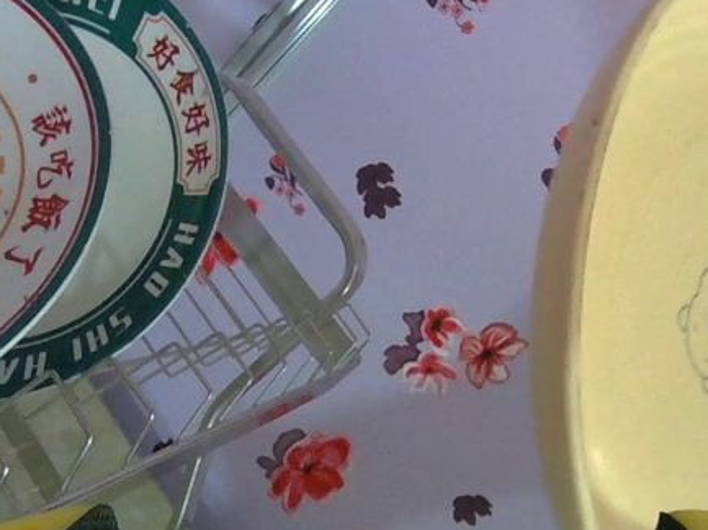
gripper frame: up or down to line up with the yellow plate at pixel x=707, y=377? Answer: down
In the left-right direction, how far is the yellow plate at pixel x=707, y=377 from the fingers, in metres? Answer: right by 0.10
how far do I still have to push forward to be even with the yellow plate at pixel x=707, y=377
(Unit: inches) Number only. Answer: 3
